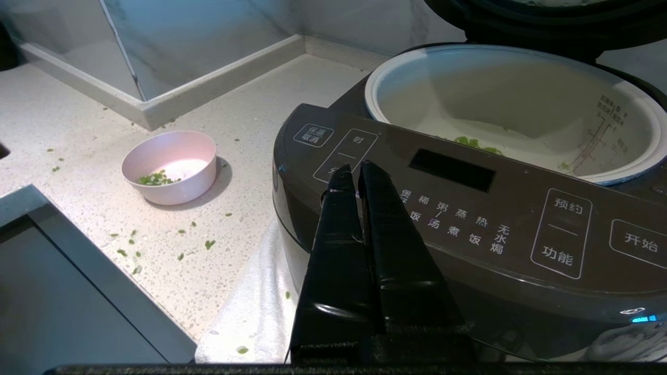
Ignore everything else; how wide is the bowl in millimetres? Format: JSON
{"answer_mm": 115}
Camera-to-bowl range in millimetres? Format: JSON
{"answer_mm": 488}
